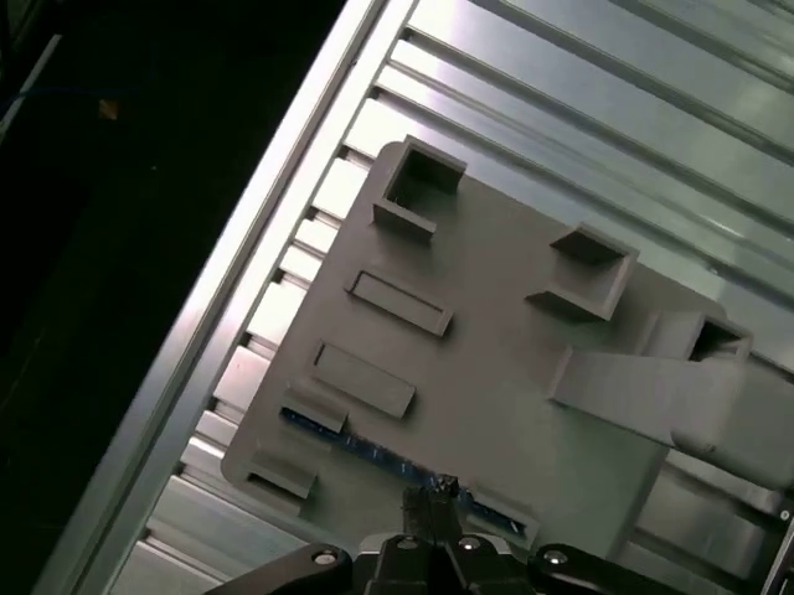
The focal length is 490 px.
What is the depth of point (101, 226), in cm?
104.1
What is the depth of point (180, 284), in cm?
103.8
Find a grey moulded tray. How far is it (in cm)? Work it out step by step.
Pixel: (453, 310)
Opposite edges: (303, 301), (652, 478)
Apparent span = √((652 − 303)² + (478 − 301)²) = 391 px
True span ≈ 21.6 cm
Depth = focal length × true span / apparent span = 490 × 21.6 / 391 = 27.1 cm
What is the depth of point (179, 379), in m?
0.27
